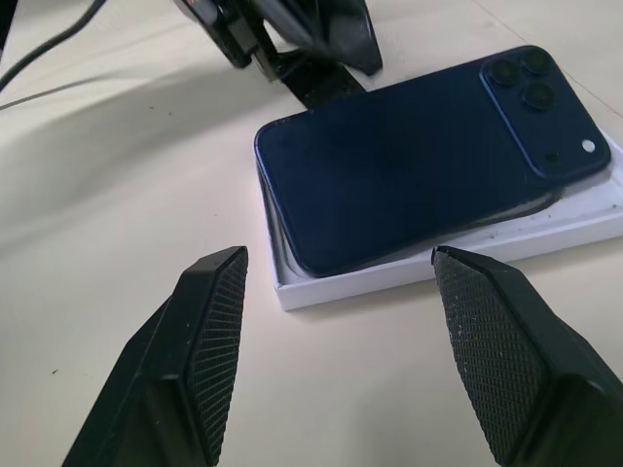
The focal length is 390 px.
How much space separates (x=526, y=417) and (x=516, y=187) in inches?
5.42

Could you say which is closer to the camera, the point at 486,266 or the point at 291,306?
the point at 486,266

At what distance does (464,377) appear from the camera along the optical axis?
3.36 inches

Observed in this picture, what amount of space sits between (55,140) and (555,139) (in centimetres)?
29.9

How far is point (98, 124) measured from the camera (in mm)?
263

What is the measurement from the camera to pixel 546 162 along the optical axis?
7.00 inches

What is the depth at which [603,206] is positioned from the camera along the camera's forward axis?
0.18 meters

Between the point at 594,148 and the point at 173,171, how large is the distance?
0.22 metres

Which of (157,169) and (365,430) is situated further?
(157,169)

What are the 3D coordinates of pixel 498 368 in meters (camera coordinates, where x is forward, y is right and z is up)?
(0.070, 0.035, -0.025)

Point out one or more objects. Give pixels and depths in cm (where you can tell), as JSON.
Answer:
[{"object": "white box", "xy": [401, 272], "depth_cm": 16.4}, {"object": "phone", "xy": [418, 157]}]

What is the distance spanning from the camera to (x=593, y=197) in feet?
0.62

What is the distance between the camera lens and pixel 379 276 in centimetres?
16.3

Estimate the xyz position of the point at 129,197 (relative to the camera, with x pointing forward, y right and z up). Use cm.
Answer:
(22.2, -10.2, 2.0)

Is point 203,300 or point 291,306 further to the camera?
point 291,306

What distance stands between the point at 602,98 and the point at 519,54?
0.09 metres

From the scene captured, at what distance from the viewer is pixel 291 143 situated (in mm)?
178

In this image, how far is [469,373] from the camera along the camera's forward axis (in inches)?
3.25
